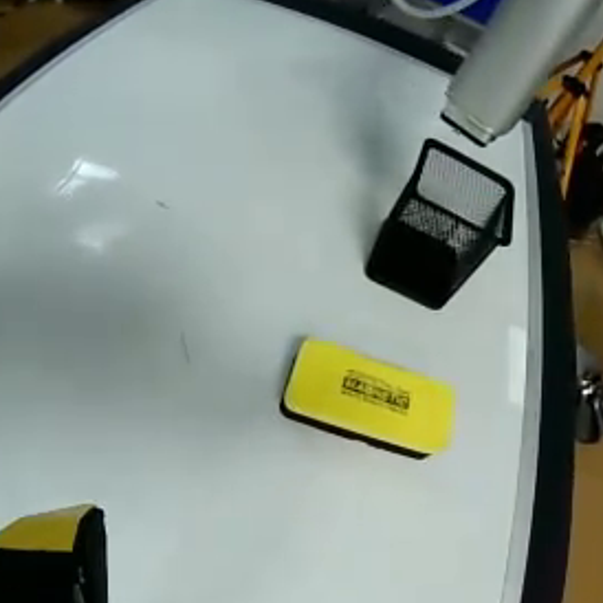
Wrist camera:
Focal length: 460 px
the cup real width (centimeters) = 7
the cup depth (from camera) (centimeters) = 31
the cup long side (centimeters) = 12
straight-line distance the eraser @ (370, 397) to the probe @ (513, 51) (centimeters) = 23
